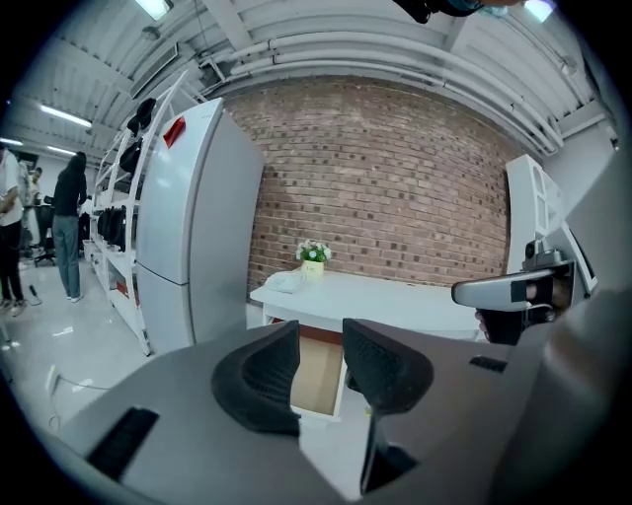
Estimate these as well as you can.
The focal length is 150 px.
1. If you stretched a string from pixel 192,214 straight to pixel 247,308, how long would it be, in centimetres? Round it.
Approximately 82 cm.
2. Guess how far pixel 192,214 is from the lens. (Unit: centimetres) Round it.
Approximately 50 cm.
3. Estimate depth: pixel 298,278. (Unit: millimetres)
Approximately 523 mm.
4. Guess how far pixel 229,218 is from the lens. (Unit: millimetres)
Approximately 734 mm.
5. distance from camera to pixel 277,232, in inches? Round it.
Approximately 40 in.
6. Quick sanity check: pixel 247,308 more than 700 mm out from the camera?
Yes.
